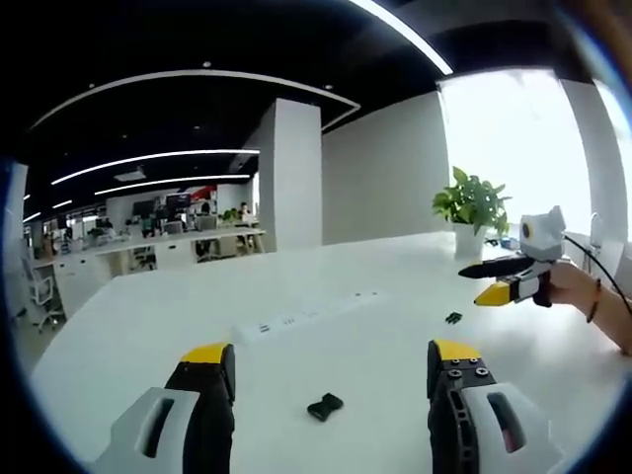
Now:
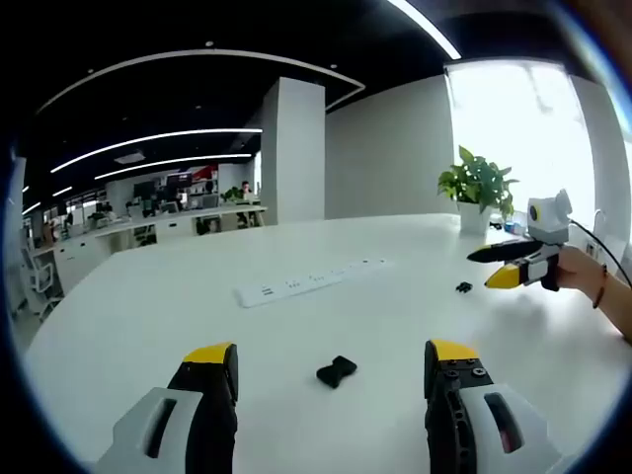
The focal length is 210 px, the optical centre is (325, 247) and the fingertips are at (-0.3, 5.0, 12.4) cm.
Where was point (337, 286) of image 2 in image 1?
[330, 321]
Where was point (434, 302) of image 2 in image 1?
[425, 330]
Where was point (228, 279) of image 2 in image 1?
[226, 314]
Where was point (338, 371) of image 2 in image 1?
[326, 408]
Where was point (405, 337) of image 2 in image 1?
[395, 369]
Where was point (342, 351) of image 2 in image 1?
[331, 389]
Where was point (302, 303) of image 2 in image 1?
[296, 339]
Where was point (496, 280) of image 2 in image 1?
[486, 298]
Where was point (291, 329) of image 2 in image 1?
[286, 366]
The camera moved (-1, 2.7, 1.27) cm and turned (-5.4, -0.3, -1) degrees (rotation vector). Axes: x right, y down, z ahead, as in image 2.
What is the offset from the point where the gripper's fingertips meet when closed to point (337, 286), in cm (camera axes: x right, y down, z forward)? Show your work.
Match in image 1: (330, 321)
Lens distortion: too large to triangulate
Depth ≈ 30.3 cm
Right of the camera ≈ 1.7 cm
Down from the camera ≈ 5.8 cm
Offset = (right, down, depth) − fingertips = (1.7, 5.8, 30.3) − (-0.3, 5.0, 12.4) = (2.0, 0.8, 17.9) cm
If I closed now, would that point be between the fingertips? no
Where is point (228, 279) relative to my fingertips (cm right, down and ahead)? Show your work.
Match in image 1: (226, 314)
Lens distortion: too large to triangulate
Depth ≈ 32.3 cm
Right of the camera ≈ -16.2 cm
Down from the camera ≈ 5.5 cm
Offset = (right, down, depth) − fingertips = (-16.2, 5.5, 32.3) − (-0.3, 5.0, 12.4) = (-15.9, 0.5, 19.9) cm
If I closed now, would that point be between the fingertips? no
